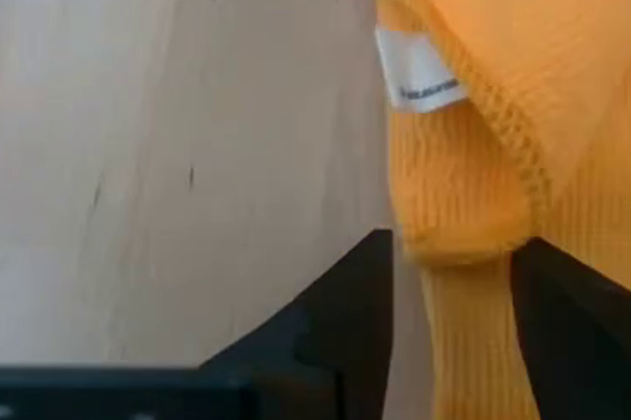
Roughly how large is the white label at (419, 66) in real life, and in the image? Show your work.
Actual size ≈ 1.6 cm
Endpoints: (412, 33), (430, 111)
Apparent size = √((430 - 412)² + (111 - 33)²) = 80 px
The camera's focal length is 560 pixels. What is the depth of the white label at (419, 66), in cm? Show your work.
Depth = focal length · actual size / apparent size = 560 · 1.6 / 80 = 11.2 cm
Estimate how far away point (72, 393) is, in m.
0.04
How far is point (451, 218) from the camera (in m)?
0.10
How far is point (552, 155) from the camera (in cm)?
10.2
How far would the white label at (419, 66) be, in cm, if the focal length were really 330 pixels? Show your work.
Depth = focal length · actual size / apparent size = 330 · 1.6 / 80 = 6.6 cm
